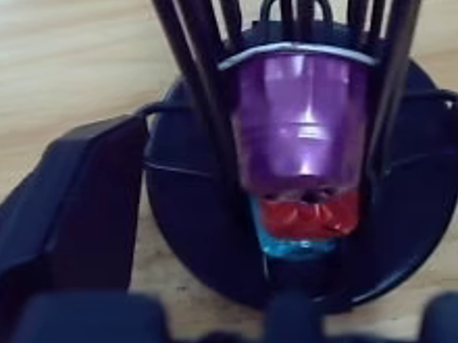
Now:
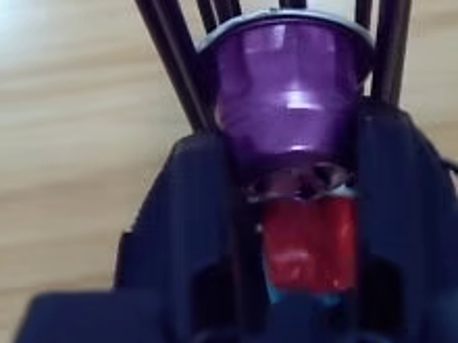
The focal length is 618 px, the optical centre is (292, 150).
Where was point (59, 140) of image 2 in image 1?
[18, 85]
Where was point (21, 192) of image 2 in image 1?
out of view
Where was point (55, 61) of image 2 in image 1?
out of view
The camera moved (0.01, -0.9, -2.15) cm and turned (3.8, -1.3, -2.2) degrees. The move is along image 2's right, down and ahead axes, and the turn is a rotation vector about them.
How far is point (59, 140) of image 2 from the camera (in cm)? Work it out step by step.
Same point in image 1: (18, 85)
Lens distortion: small
With the camera's turn undone = (18, 85) rotated by (-3.8, 1.3, 2.2) degrees = (38, 117)
Disparity in y = 117 - 140 = -23 px
Pixels from centre = 117 - 150 = -33 px
Depth = (focal length * move down - pixels from centre * move ahead) / disparity = (618 * (-0.9) - (-33) * (-2.15)) / (-23) = (-556.2 - 70.95) / (-23) = -627.15 / (-23) = 27.3 cm
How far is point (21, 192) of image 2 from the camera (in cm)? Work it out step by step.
Same point in image 1: out of view, so can't triangulate
Depth ≈ 25.4 cm
